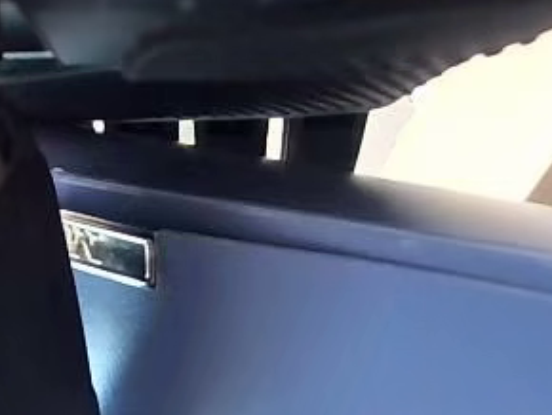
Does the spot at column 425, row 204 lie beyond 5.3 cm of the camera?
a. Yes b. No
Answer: a. Yes
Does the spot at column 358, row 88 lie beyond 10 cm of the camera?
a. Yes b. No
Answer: b. No
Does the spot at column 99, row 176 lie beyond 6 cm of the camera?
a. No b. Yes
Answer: b. Yes
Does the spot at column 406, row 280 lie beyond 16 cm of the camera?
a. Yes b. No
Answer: b. No
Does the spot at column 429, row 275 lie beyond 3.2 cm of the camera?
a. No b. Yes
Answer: b. Yes
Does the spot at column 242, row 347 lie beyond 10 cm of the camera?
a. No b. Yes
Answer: a. No
